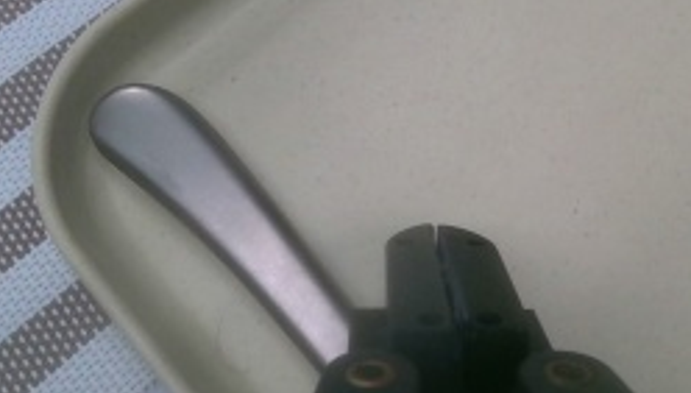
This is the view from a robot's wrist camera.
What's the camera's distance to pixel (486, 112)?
12.3 cm

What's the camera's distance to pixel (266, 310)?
11.4 cm

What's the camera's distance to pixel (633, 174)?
11.8 cm

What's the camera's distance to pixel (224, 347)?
11.3 cm

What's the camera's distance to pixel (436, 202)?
11.9 cm

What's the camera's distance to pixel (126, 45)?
12.4 cm

